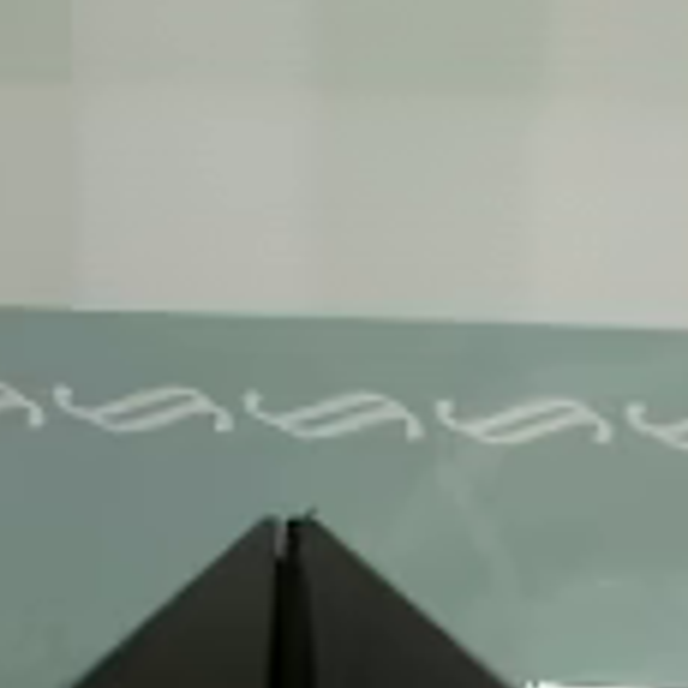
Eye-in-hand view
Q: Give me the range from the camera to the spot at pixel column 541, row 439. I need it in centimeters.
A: approx. 28 centimetres
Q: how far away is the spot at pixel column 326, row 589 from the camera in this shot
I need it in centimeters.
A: approx. 17 centimetres
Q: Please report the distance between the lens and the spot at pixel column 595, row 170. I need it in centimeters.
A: approx. 26 centimetres
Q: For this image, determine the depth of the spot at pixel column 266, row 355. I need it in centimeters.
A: approx. 27 centimetres
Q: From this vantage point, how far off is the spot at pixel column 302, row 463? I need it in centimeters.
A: approx. 28 centimetres
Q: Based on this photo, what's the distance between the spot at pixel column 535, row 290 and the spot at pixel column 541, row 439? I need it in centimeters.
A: approx. 3 centimetres
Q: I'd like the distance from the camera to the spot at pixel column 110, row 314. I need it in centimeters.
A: approx. 26 centimetres
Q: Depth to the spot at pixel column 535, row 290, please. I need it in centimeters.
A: approx. 27 centimetres
